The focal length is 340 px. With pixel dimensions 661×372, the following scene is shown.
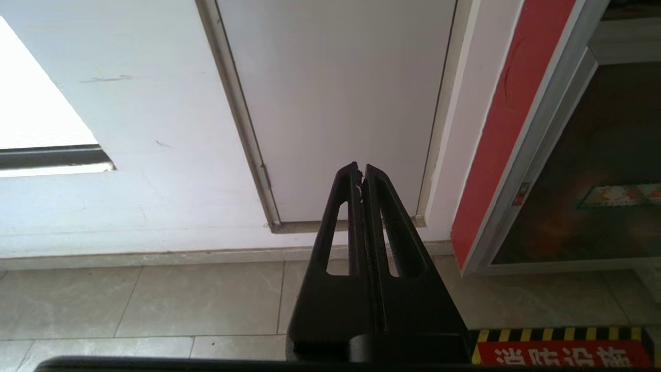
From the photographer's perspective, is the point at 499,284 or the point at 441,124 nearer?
the point at 441,124

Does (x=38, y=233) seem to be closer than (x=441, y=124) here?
No

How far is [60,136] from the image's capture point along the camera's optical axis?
1.021 metres

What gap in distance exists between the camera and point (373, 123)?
94.3 cm

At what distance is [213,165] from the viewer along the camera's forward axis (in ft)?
3.319

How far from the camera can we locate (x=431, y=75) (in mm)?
838

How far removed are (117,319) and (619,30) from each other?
5.459 feet

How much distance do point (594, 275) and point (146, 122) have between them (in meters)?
1.599

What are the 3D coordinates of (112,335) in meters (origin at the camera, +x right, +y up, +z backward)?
(-0.814, -0.551, -1.236)

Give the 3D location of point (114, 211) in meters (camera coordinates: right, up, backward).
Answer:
(-0.761, -0.086, -1.175)

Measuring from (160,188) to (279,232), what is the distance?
436mm

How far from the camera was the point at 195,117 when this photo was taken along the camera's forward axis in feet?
2.903

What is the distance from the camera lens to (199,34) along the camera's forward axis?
72.8 cm

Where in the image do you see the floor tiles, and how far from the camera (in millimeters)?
(154,300), 1314 millimeters

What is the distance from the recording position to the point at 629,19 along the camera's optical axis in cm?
53.1

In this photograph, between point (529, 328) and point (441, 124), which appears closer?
point (441, 124)

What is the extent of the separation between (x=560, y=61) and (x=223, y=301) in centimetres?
126.7

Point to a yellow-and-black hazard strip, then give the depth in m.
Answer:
(557, 334), 1.122 m

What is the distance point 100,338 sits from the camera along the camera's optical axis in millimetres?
1230
